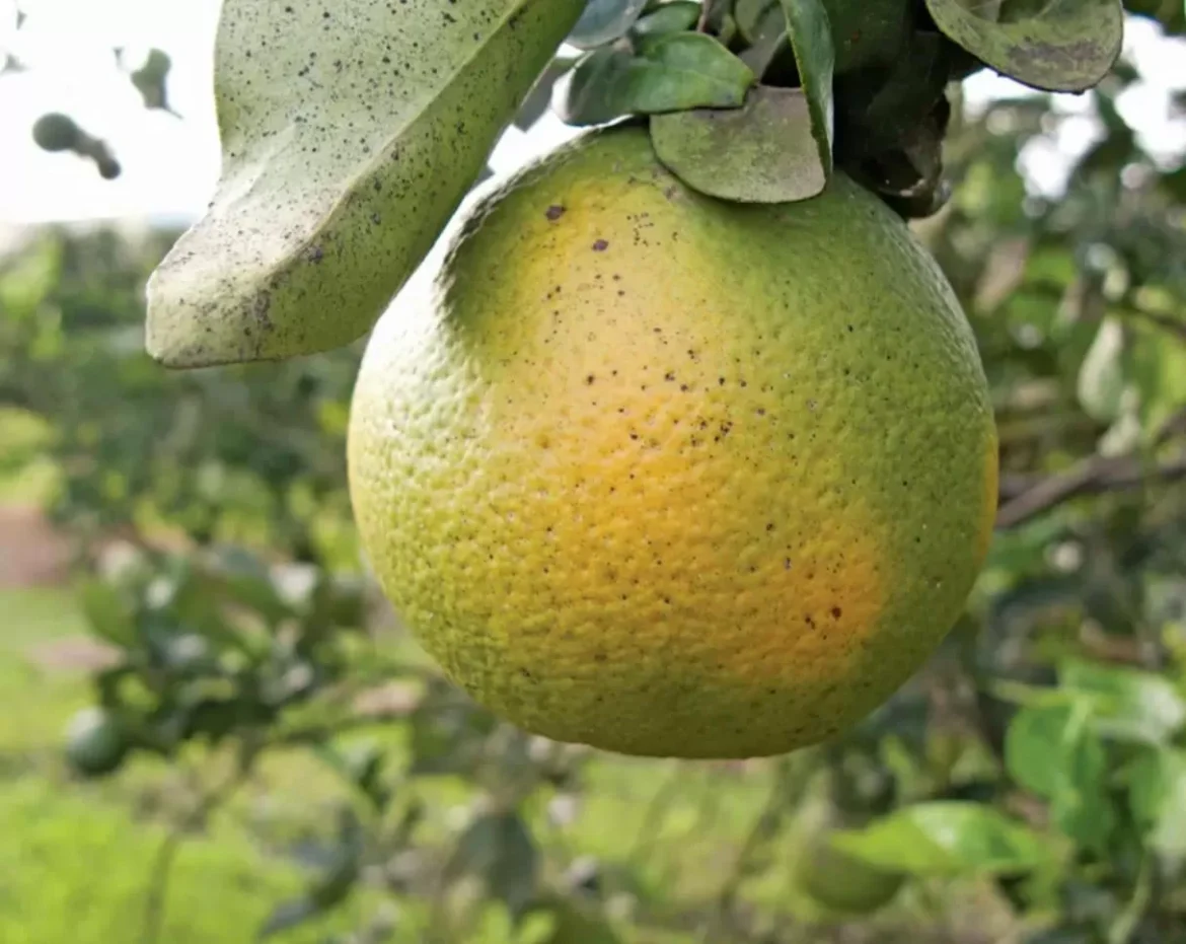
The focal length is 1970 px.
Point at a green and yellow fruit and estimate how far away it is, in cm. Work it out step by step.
Position in the image: (676, 458)
Opposite edges: (354, 401), (994, 510)
Size in the image = sqrt((994 - 354)^2 + (510 - 401)^2) = 649 px
True size ≈ 7.6 cm
Depth = focal length * true size / size in the image = 1970 * 7.6 / 649 = 23.1 cm
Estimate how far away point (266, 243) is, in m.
0.200
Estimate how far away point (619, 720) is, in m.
0.235
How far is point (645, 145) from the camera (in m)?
0.238
